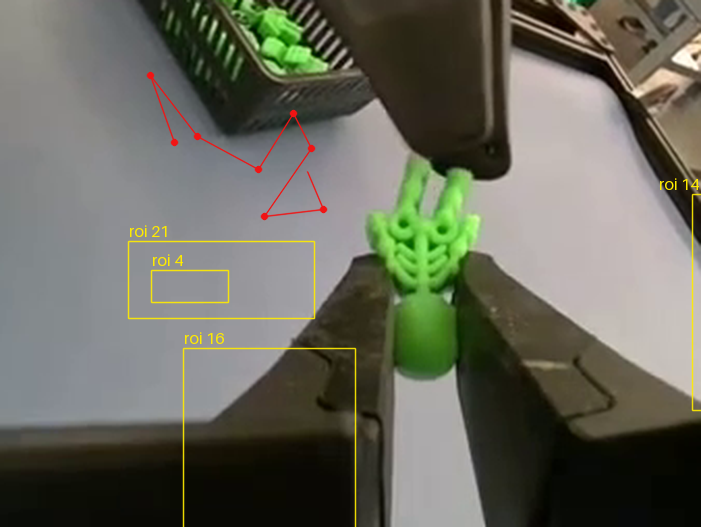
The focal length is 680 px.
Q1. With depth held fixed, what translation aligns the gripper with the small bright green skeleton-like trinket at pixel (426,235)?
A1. The offset is 0.1 cm to the right and 0.9 cm up.

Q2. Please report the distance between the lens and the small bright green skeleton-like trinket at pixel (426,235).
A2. Approximately 10.8 cm.

